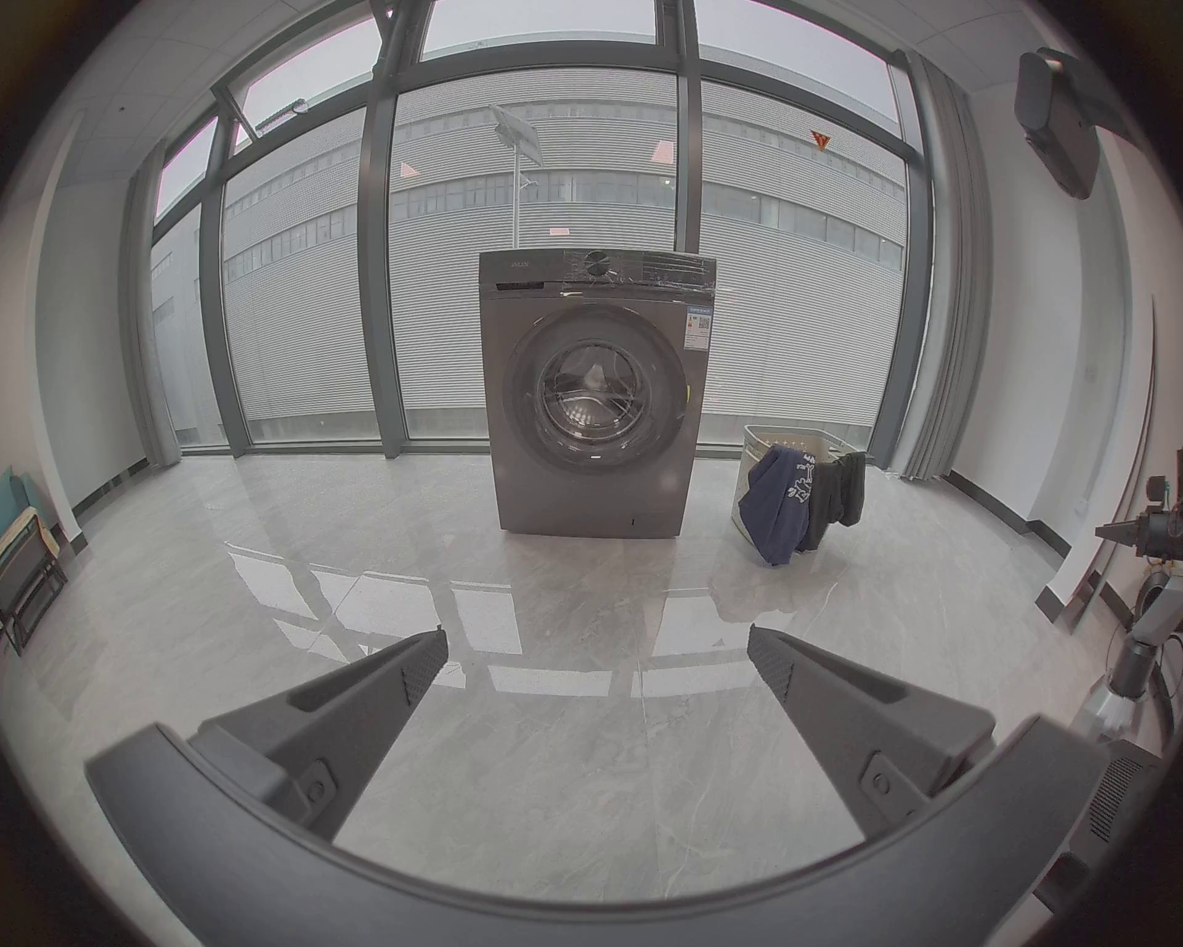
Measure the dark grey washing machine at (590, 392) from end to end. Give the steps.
Physical span ~ 58.1 cm
Edges: (485, 392), (702, 394)
Apparent span = sqrt((702 - 485)**2 + (394 - 392)**2) = 217 px
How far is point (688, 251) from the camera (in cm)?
116.5
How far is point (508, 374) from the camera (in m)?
0.803
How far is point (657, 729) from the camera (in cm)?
50.2
